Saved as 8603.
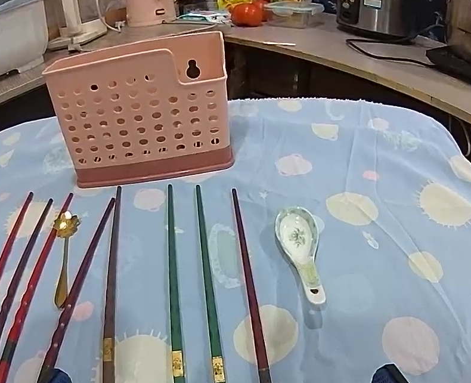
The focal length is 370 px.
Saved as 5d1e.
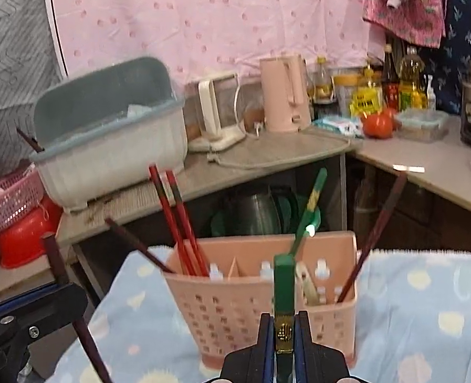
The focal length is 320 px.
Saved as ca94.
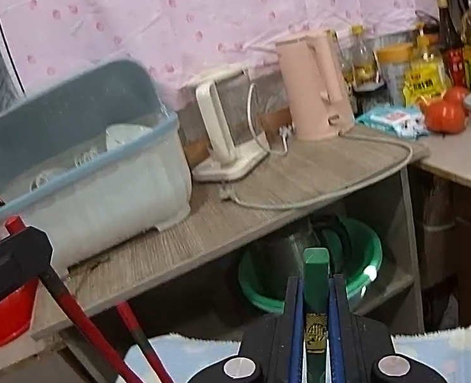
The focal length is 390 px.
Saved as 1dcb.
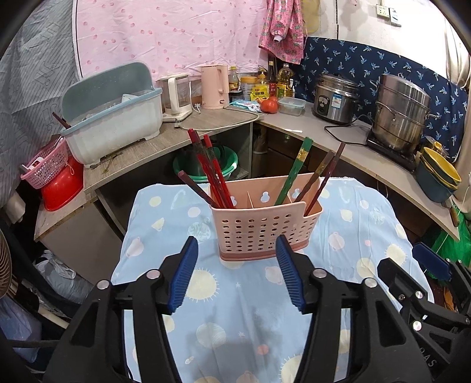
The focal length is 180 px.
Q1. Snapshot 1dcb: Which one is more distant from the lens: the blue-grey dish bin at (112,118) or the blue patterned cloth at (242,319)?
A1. the blue-grey dish bin

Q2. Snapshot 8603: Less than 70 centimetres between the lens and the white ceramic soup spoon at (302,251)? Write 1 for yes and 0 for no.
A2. 1

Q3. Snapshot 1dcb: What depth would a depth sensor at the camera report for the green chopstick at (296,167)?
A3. 27.8 centimetres

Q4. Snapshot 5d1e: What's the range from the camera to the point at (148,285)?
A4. 50.9 centimetres

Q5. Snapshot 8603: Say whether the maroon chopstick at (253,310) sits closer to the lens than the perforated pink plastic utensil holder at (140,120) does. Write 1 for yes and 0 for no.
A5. 1

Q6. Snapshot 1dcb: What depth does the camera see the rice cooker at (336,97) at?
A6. 72.5 centimetres

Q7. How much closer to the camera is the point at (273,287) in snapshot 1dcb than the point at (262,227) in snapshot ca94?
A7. 35.2 centimetres

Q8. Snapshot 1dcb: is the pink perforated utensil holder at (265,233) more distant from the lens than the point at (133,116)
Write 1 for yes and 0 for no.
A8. 0

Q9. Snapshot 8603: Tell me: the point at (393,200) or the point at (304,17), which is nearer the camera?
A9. the point at (393,200)

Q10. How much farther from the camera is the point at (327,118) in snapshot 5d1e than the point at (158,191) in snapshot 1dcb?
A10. 58.3 centimetres

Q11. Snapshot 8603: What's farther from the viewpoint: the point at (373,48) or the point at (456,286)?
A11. the point at (373,48)

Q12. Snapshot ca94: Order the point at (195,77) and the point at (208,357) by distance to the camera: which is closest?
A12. the point at (208,357)

